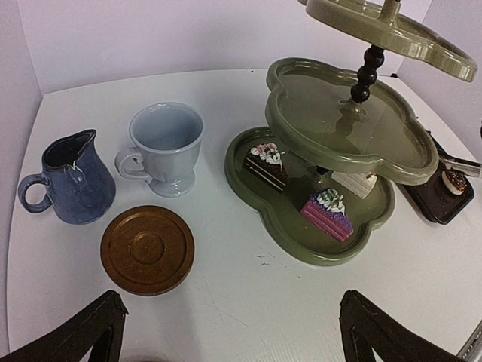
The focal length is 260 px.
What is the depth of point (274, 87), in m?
0.270
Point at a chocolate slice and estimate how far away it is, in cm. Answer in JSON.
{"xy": [266, 161], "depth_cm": 34.8}
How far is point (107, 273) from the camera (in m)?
0.243
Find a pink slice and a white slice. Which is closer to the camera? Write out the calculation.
Pink slice: at (327, 211), depth ≈ 30.1 cm
White slice: at (354, 184), depth ≈ 35.2 cm
Depths: 30.1 < 35.2
Closer: pink slice
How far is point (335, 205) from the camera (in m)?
0.304
